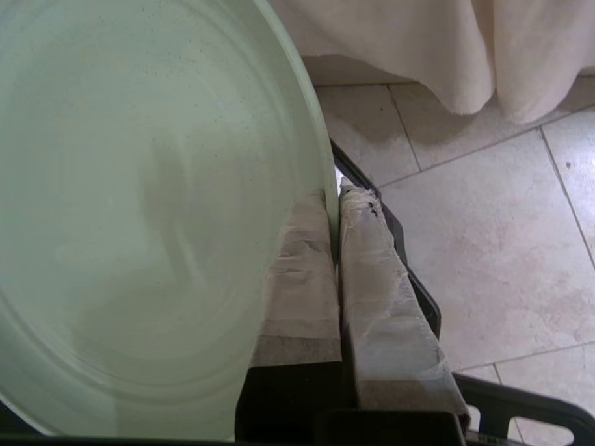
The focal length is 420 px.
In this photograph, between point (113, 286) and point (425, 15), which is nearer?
point (113, 286)

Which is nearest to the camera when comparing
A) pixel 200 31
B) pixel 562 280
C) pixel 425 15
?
pixel 200 31

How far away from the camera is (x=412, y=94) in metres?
0.66

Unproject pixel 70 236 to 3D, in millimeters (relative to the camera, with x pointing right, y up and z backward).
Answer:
(-111, -7, -203)

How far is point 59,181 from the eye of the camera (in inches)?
7.79

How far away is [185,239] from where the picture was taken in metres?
0.19

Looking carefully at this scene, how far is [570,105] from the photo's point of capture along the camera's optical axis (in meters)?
0.59

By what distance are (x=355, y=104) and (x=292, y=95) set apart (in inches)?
22.73

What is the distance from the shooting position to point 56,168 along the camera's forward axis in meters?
0.20

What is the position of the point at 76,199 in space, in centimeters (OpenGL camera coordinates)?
(-10.5, 1.1, -19.9)

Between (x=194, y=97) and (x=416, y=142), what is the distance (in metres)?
0.55

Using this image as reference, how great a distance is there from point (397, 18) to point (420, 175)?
0.37 meters

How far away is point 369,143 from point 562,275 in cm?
35.3

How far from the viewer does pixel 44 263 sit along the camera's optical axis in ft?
0.68

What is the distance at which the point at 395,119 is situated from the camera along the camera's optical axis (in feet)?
2.21

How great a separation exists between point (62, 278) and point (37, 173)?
0.05 meters

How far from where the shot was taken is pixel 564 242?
0.61 m

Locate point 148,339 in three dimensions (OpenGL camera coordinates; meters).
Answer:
(-0.073, -0.057, -0.204)

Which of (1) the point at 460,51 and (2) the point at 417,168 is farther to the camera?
(2) the point at 417,168

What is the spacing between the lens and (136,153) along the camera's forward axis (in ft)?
0.61

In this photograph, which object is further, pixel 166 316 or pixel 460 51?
pixel 460 51

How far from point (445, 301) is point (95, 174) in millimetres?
606

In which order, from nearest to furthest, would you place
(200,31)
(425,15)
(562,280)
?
(200,31)
(425,15)
(562,280)
